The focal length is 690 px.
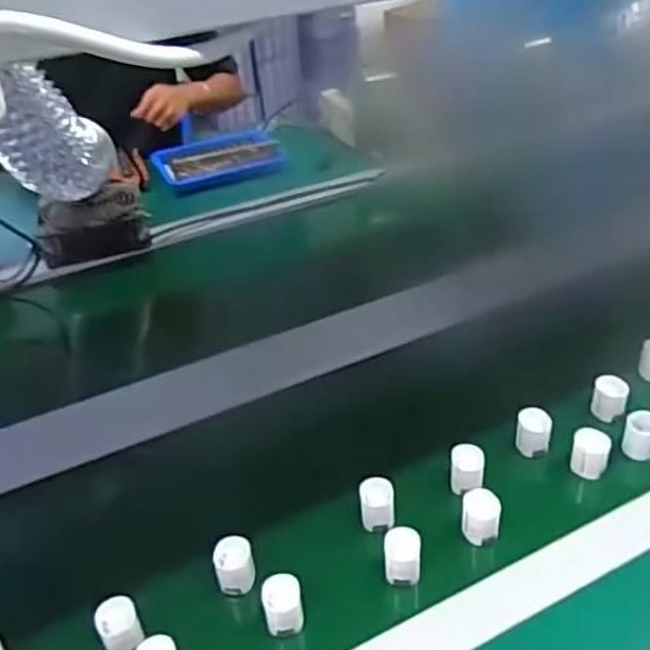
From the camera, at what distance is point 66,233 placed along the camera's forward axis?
0.966 meters

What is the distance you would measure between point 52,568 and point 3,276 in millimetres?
393

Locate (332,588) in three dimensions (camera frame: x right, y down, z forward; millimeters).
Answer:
(7, 220, 588)

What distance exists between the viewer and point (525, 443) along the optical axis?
0.659 meters

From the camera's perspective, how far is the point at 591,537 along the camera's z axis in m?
0.567

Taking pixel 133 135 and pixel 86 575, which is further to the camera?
pixel 133 135

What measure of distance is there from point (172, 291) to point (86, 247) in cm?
20.1

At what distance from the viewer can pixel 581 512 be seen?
0.668 m

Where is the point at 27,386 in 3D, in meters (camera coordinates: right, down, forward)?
(-0.441, 0.091, 1.043)

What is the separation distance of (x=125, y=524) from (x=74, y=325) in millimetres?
306

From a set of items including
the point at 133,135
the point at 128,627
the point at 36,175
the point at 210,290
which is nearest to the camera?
the point at 128,627

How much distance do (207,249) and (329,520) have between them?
0.712 meters

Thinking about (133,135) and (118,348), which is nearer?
(118,348)

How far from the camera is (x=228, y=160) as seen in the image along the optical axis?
1.219 meters

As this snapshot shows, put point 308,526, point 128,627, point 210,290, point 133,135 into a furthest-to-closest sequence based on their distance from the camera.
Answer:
point 133,135, point 210,290, point 308,526, point 128,627

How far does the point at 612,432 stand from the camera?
683 mm

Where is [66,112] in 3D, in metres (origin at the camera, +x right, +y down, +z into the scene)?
(-0.338, -0.279, 0.909)

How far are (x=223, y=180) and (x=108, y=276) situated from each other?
0.289 m

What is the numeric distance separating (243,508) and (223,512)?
1.33 inches

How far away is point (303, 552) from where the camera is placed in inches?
23.26

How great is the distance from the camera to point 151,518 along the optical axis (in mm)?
1065

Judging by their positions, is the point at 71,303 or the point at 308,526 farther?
the point at 71,303

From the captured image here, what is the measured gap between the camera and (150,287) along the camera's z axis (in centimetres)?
113.9
